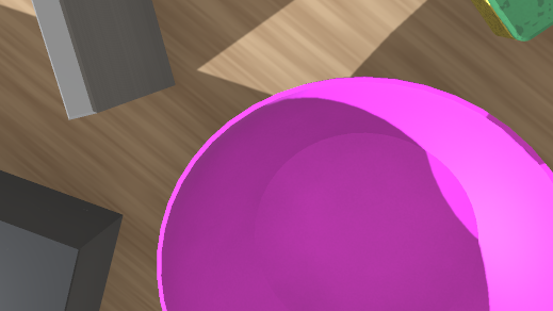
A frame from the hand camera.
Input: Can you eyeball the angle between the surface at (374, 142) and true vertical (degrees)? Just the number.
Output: 90
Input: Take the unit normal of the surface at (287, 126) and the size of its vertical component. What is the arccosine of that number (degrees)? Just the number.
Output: 52
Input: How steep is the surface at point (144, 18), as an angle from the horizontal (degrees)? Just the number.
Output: 90
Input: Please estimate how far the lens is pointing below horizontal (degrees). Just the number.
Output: 74
